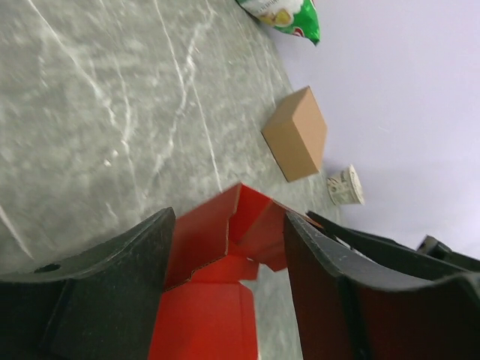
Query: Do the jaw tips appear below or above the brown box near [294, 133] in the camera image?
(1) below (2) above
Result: (1)
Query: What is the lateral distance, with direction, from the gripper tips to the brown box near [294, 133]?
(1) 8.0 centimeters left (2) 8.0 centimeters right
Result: (2)
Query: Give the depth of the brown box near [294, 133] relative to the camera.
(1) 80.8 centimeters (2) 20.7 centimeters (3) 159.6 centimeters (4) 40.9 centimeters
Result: (4)
